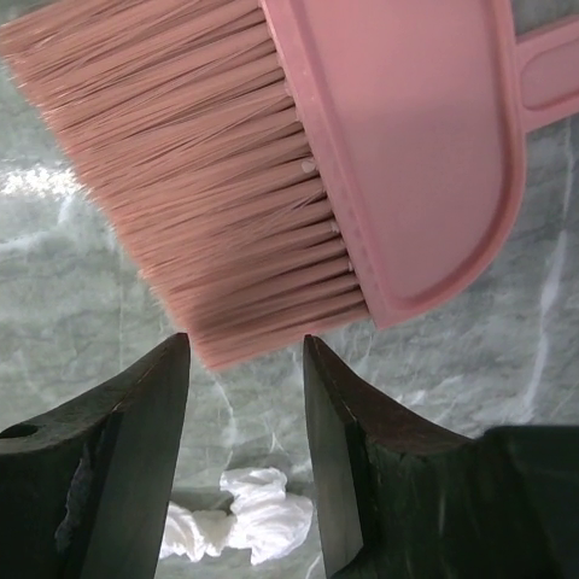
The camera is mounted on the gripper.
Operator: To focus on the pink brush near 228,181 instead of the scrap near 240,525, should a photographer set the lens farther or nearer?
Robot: Nearer
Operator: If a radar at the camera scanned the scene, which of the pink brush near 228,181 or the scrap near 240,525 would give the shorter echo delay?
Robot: The pink brush
